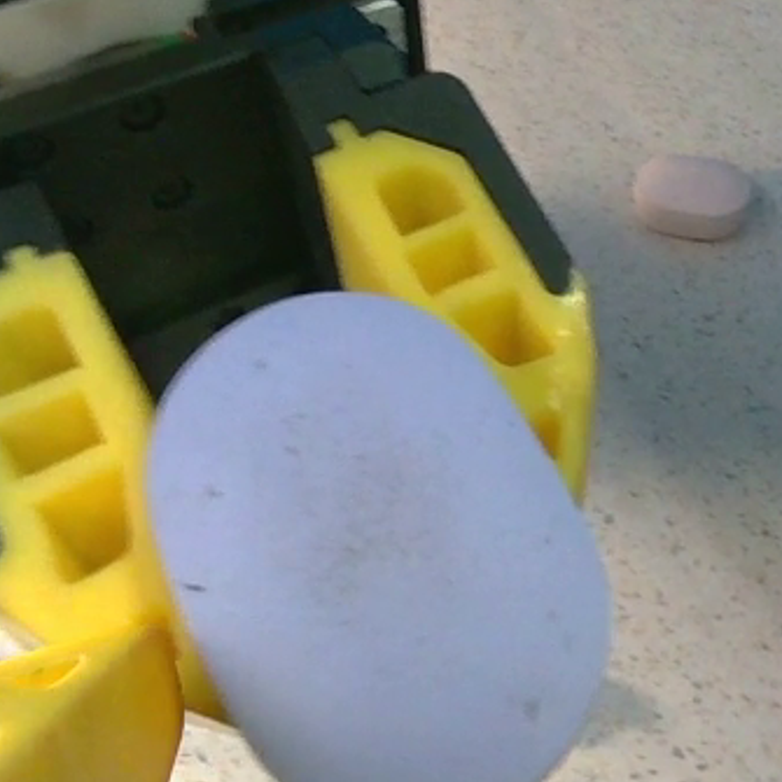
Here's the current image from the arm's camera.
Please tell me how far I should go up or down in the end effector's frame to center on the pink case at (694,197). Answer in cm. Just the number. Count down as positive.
+7.2
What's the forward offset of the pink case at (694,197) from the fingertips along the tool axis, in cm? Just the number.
38.2
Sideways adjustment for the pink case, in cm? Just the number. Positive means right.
+8.4
